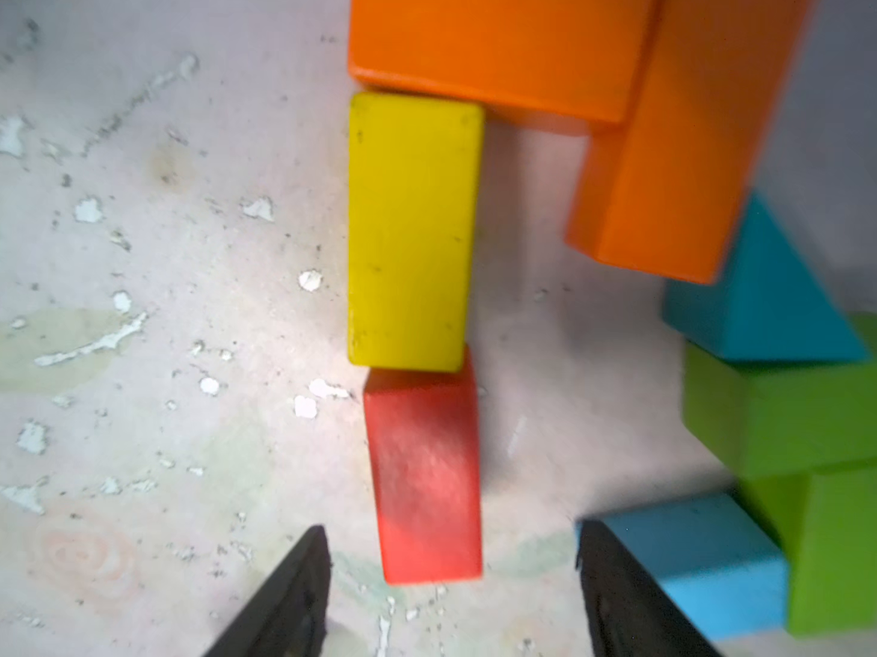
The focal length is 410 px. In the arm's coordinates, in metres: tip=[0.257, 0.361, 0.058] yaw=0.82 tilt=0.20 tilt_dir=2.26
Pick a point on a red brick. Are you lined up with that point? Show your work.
Red brick: pixel (424, 473)
Going straight down, the gripper lands at: (443, 488)
Error right in the image ≈ -0.005 m
Error up in the image ≈ 0.005 m
Image right, in the arm's axes = (cos(yaw), sin(yaw)) = (cos(0.82), sin(0.82)) = (0.682, 0.731)
Image up, in the arm's axes = (-sin(yaw), cos(yaw)) = (-0.731, 0.682)
Move = error right * image right + error up * image up = -0.005 * (0.682, 0.731) + 0.005 * (-0.731, 0.682) = (-0.007, 0.000) m
New position = tip + move = (0.257, 0.361) + (-0.007, 0.000) = (0.250, 0.361) m
Distance to move = sqrt((-0.007)^2 + 0.000^2) = 0.007 m
Lined up (within 0.02 m)? 0.007 < 0.02, so yes
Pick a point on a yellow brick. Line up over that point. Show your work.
Yellow brick: pixel (414, 229)
Going straight down, the gripper lands at: (443, 488)
Error right in the image ≈ -0.007 m
Error up in the image ≈ 0.065 m
Image right, in the arm's axes = (cos(yaw), sin(yaw)) = (cos(0.82), sin(0.82)) = (0.682, 0.731)
Image up, in the arm's axes = (-sin(yaw), cos(yaw)) = (-0.731, 0.682)
Move = error right * image right + error up * image up = -0.007 * (0.682, 0.731) + 0.065 * (-0.731, 0.682) = (-0.052, 0.039) m
New position = tip + move = (0.257, 0.361) + (-0.052, 0.039) = (0.205, 0.400) m
Distance to move = sqrt((-0.052)^2 + 0.039^2) = 0.065 m
Lined up before the move (within 0.02 m)? 0.065 >= 0.02, so no
